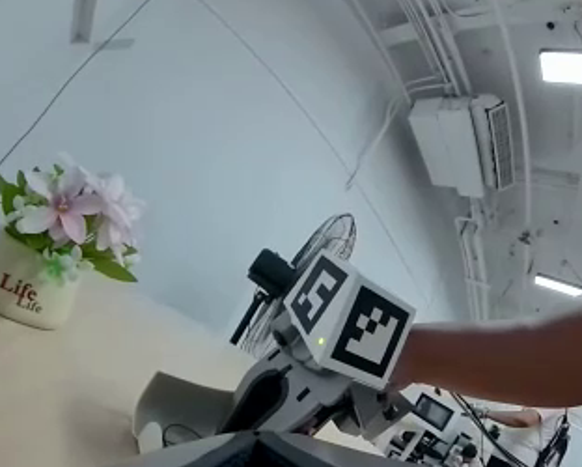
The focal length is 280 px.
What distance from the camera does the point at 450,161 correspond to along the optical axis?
2687 mm

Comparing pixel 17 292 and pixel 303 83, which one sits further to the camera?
pixel 303 83

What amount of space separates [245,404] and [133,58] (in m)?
1.585

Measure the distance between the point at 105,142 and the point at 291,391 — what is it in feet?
4.808

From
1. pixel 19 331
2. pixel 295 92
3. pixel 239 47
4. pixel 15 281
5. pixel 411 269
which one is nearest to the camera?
pixel 19 331

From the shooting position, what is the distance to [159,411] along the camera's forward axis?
0.581 feet

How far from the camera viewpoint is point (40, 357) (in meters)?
0.155

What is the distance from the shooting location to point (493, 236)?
3.771 m

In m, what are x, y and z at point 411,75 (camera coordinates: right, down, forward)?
(1.093, -1.439, 2.408)

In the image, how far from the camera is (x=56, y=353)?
174mm

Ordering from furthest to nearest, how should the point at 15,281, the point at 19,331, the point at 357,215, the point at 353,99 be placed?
the point at 357,215, the point at 353,99, the point at 15,281, the point at 19,331

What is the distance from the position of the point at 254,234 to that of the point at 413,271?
94.24 inches

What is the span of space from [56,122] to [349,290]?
4.934 feet

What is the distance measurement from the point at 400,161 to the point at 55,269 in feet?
9.386

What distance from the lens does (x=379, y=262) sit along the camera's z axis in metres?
2.882

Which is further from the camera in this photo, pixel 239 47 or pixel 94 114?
pixel 239 47

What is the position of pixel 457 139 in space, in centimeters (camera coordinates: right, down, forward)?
(149.6, -87.8, 240.3)

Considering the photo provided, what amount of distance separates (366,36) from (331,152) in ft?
3.308

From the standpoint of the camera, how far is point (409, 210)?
117.57 inches

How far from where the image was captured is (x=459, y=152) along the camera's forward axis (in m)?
2.513

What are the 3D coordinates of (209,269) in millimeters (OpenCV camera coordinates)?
(-512, 223, 1712)

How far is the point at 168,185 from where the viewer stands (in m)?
1.445

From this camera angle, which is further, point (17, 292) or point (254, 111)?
point (254, 111)
